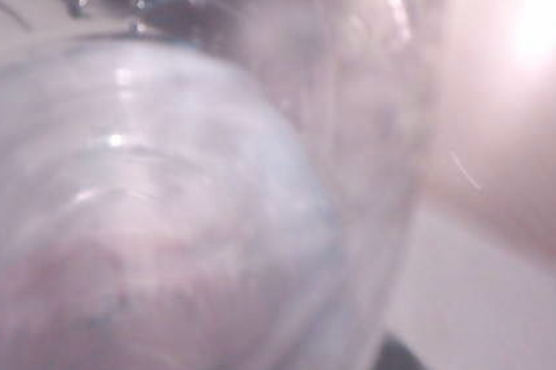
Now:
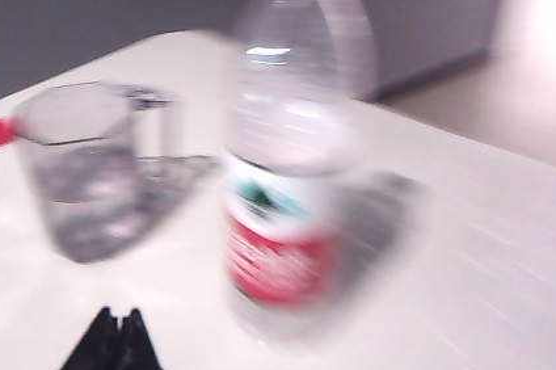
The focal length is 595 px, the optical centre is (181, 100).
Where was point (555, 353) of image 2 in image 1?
out of view
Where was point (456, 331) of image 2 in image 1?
out of view
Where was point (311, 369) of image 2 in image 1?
out of view
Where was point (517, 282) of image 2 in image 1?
out of view
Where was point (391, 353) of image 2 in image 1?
out of view
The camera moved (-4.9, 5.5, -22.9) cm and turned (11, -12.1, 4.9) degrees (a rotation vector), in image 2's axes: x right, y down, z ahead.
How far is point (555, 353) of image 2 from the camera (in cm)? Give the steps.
Same point in image 1: out of view, so can't triangulate
Depth ≈ 34.2 cm
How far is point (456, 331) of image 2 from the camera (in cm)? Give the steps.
Same point in image 1: out of view, so can't triangulate
Depth ≈ 35.9 cm
